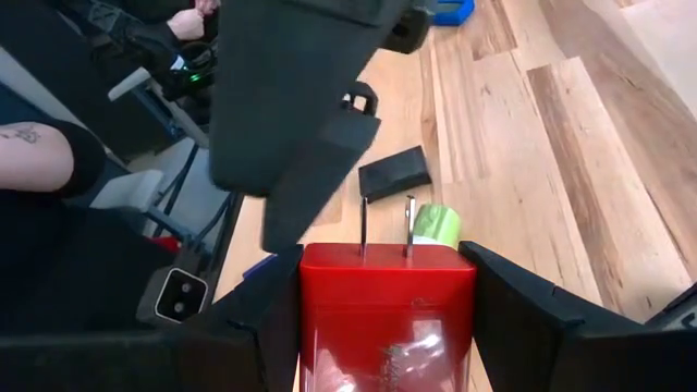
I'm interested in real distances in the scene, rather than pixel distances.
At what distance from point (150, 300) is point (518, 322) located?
31.0 centimetres

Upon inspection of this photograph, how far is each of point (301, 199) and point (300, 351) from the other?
0.210 ft

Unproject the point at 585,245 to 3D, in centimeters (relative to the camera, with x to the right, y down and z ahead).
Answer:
(14.9, 3.2, 22.7)

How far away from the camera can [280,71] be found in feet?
0.235

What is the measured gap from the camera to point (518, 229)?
252 mm

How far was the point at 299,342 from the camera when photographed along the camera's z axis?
0.091 metres

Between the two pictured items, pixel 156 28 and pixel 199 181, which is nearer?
pixel 156 28

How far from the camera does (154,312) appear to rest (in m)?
0.288

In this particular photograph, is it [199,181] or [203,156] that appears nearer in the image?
[199,181]

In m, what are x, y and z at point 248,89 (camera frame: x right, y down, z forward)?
(-0.022, -0.022, 0.071)

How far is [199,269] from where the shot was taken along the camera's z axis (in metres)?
0.347

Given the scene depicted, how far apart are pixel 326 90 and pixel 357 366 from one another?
0.216 ft

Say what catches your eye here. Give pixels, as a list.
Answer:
- prongs (410, 227)

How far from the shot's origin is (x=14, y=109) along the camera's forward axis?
1829mm

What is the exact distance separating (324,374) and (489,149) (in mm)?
261

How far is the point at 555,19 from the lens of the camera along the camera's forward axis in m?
0.354

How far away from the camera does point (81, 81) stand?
2166 millimetres

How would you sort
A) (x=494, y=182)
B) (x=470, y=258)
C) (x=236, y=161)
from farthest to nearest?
(x=494, y=182) → (x=470, y=258) → (x=236, y=161)
